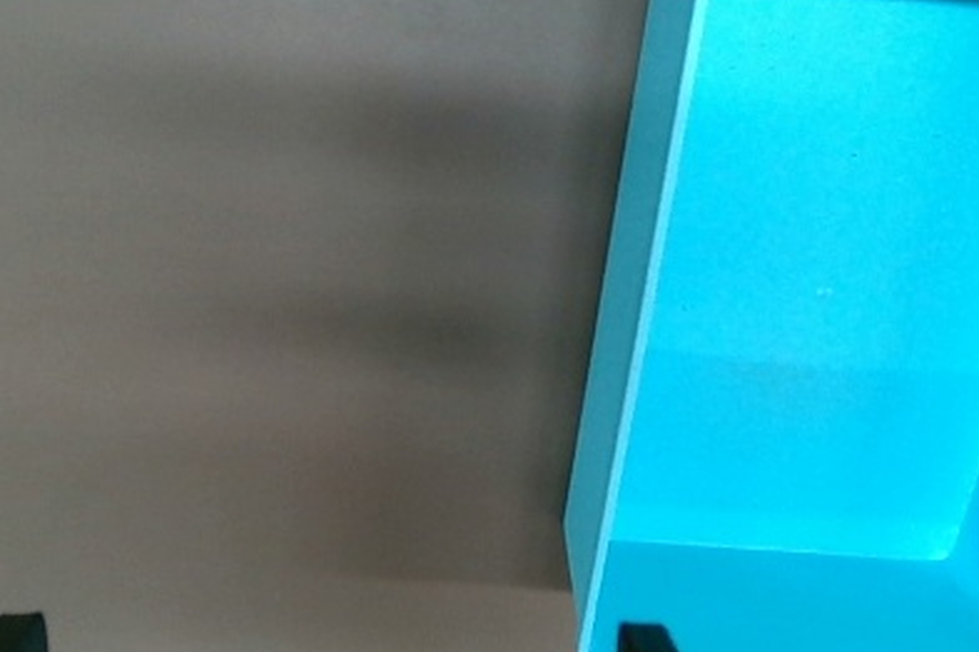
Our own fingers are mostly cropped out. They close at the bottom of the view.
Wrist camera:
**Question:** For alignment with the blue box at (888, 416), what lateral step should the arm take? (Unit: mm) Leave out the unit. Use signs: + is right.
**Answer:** 271

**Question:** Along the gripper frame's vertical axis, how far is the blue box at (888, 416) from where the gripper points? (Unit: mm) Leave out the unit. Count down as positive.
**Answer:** 45

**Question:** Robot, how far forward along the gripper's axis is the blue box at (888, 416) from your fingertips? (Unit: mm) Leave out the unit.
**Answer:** 340

